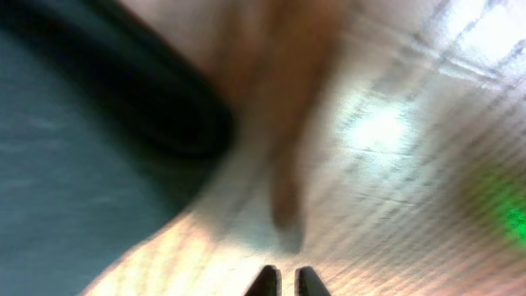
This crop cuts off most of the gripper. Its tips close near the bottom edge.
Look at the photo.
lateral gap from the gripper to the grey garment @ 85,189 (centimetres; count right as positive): -5.5
